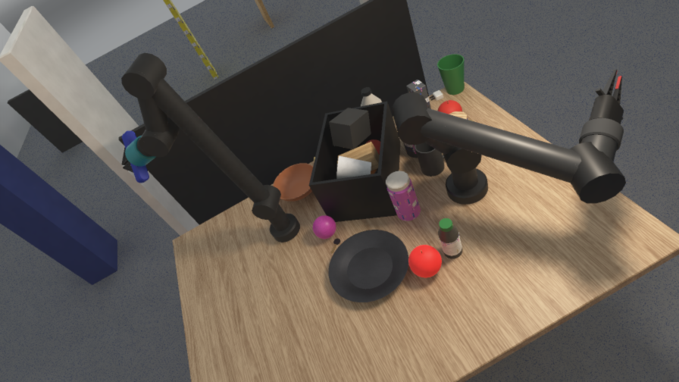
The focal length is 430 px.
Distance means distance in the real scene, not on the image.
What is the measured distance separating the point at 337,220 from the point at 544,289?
22.45 inches

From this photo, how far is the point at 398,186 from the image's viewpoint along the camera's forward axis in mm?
1089

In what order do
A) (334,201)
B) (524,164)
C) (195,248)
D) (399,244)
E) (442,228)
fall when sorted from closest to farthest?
(524,164), (442,228), (399,244), (334,201), (195,248)

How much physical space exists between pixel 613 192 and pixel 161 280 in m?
2.07

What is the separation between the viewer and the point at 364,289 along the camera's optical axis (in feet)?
3.56

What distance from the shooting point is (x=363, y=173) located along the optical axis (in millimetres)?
1164

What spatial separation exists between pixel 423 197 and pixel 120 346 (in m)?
1.68

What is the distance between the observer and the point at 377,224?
1213mm

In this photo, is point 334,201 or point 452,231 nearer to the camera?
point 452,231

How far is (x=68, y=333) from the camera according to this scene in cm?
221.8

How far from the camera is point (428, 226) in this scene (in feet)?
3.78

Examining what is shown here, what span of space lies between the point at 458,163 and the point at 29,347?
2414 mm

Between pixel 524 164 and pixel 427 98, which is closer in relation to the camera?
pixel 524 164

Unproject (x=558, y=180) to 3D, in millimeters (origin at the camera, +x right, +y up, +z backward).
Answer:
(562, 26, -1109)

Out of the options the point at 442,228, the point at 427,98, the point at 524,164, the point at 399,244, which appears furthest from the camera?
the point at 427,98

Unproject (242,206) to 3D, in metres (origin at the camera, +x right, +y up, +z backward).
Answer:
(-0.326, -0.052, -1.458)

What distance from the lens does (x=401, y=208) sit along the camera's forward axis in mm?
1144

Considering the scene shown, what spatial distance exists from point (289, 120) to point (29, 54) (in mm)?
922

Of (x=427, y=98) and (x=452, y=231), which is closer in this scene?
(x=452, y=231)

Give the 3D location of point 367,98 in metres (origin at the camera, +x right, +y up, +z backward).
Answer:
(0.085, 0.284, -1.332)

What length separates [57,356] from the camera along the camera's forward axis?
2.14 meters

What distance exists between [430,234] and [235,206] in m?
0.69

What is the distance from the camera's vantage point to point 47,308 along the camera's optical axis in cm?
240.2
